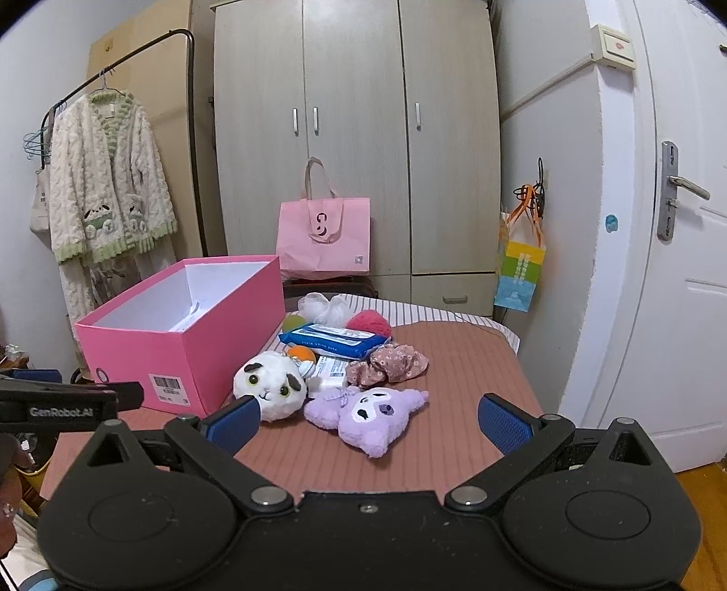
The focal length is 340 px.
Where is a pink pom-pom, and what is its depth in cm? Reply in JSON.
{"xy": [367, 321], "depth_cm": 47.8}
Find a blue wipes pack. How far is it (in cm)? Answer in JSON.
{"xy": [344, 343], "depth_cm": 40.6}
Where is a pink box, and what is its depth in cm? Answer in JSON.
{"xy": [180, 333], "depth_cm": 29.0}
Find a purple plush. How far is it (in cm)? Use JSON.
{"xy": [369, 419], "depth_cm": 29.6}
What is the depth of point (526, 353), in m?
1.001
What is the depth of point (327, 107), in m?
1.008
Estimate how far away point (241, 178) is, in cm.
110.8
